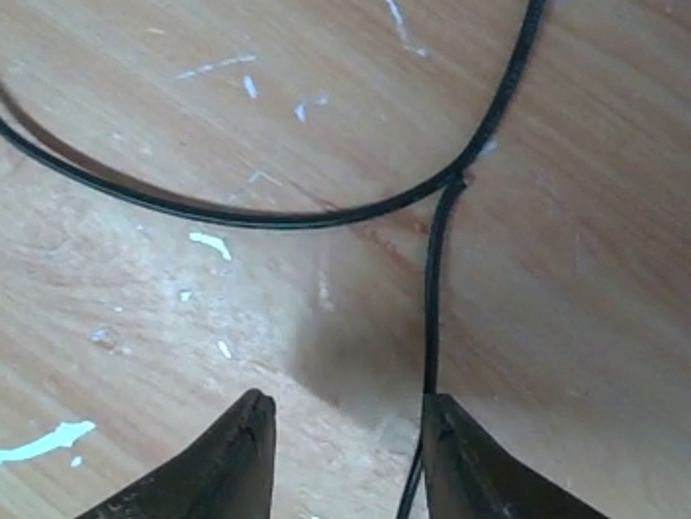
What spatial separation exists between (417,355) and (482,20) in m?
0.065

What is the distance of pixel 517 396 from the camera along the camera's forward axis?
153 millimetres

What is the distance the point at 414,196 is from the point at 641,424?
0.064 metres

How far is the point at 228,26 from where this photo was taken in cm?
14.6

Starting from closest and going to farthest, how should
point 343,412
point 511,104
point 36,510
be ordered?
point 511,104 → point 343,412 → point 36,510

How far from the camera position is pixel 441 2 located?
0.452 ft

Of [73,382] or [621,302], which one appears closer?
[621,302]

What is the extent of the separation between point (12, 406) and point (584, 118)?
0.465ft

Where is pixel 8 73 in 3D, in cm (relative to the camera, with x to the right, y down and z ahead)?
(-6.8, -3.8, 15.8)

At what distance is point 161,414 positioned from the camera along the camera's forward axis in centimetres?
17.1

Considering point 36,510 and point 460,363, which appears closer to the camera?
point 460,363

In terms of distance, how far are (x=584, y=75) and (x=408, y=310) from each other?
0.055 m

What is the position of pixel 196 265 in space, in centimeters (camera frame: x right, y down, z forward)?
(-3.1, 0.1, 16.0)

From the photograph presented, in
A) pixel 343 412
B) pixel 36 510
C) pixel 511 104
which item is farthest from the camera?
pixel 36 510

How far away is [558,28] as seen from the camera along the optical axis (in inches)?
5.32

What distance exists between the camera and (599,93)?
5.36 inches

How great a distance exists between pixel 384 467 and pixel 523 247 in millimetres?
56

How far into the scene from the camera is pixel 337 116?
14.7cm

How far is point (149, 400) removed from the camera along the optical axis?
17.1cm

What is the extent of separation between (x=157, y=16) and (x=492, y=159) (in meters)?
0.069

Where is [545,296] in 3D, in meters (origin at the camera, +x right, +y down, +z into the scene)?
(0.039, 0.007, 0.147)

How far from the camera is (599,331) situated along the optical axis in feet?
0.481

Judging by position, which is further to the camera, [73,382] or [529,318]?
[73,382]
